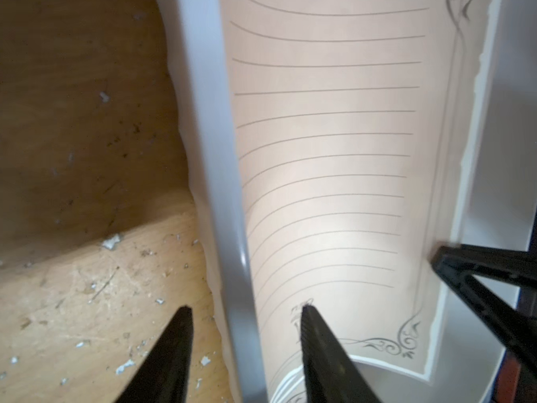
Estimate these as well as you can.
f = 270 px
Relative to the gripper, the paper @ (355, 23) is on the right.
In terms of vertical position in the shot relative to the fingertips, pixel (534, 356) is further down.
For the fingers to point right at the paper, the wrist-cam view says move up.
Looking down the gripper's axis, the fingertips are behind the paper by 3.5 inches.
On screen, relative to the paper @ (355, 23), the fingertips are lower.
